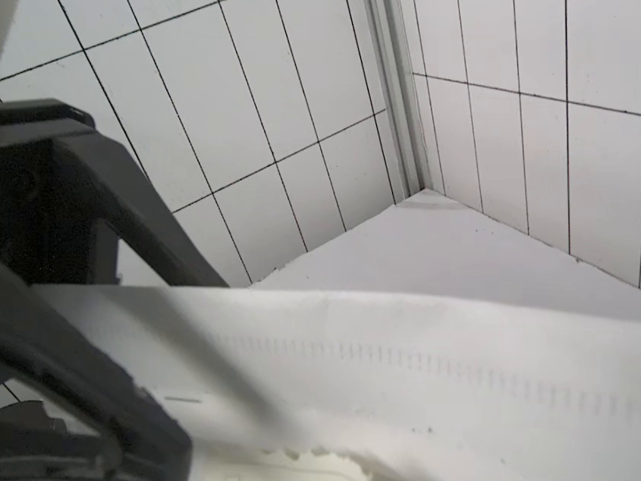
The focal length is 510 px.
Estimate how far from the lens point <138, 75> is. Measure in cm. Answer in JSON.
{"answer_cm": 55}
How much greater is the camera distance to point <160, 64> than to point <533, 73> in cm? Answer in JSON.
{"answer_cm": 10}
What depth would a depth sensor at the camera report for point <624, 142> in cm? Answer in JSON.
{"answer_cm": 39}
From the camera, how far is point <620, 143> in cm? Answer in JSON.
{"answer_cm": 39}
